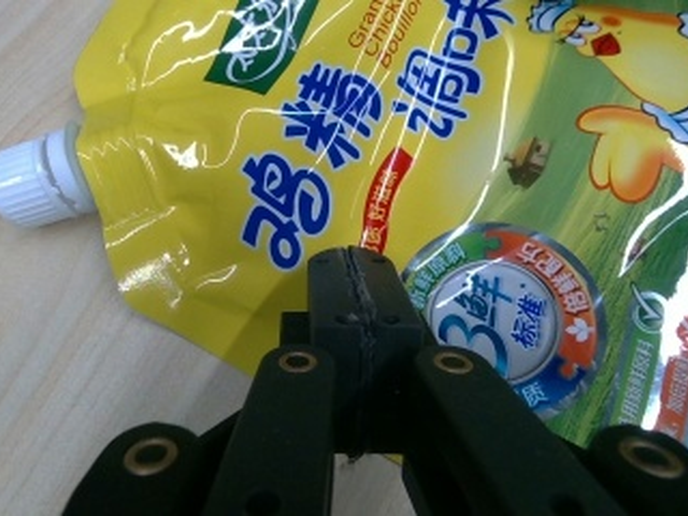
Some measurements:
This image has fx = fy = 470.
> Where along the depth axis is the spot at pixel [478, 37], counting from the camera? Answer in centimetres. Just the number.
11.1
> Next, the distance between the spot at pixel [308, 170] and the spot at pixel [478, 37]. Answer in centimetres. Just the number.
5.0
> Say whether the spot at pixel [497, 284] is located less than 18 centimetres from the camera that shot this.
yes
